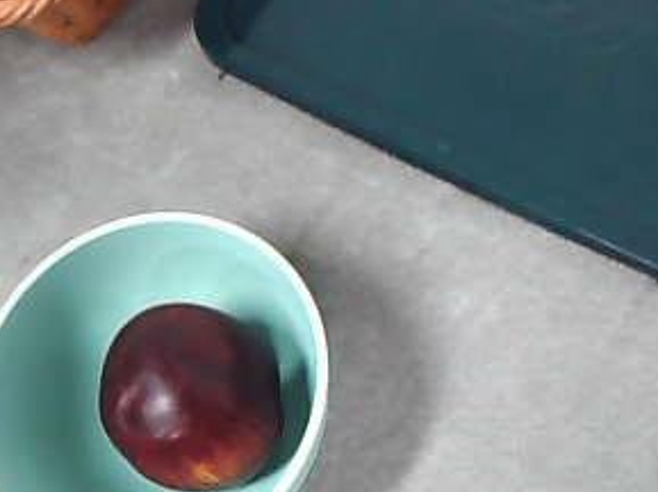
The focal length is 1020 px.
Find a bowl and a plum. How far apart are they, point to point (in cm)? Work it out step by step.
Bowl: pixel (55, 477), depth: about 34.2 cm
Plum: pixel (192, 415), depth: about 31.3 cm
Difference across the image: about 5.3 cm
Depth difference = 34.2 - 31.3 = 2.9 cm
Total distance = sqrt(difference across the image^2 + depth difference^2) = sqrt(5.3^2 + 2.9^2) = 6.0 cm
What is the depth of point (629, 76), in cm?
37.0
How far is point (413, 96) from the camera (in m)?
0.39
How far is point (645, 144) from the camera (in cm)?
36.0
